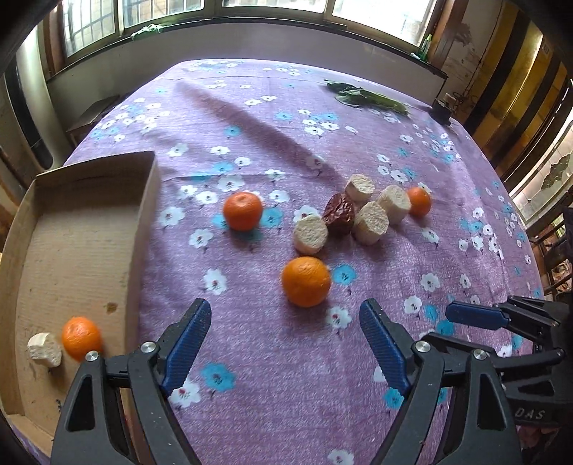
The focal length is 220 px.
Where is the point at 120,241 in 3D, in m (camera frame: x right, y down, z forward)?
(-0.153, 0.001, 0.161)

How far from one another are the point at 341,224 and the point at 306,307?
0.243ft

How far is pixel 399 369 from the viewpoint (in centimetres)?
6.2

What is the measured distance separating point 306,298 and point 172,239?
0.409ft

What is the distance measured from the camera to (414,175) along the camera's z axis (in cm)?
26.8

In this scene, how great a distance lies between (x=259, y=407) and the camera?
12.1cm

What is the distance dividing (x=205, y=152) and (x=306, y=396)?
0.261 meters

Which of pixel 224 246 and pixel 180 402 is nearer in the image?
pixel 180 402

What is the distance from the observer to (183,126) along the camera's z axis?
257 mm

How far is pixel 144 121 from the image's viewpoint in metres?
0.258

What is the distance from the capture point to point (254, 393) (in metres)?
0.126

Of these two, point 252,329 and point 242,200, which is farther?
point 242,200

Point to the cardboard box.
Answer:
(82, 229)

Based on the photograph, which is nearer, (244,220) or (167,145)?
(244,220)

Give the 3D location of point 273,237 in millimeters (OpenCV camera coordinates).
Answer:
(-11, -3, 189)

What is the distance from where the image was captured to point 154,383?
0.051 metres

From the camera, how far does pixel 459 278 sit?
0.192m
